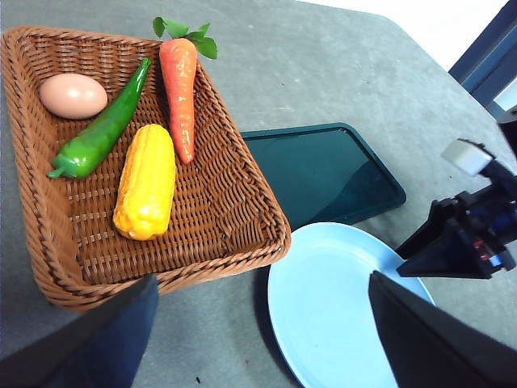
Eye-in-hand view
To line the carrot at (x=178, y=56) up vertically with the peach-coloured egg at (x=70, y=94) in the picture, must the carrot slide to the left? Yes.
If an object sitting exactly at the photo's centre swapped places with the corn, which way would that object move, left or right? Left.
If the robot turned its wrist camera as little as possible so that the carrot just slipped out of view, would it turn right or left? Right.
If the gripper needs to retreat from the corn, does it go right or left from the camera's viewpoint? Right.
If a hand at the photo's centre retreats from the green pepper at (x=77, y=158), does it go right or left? Right.
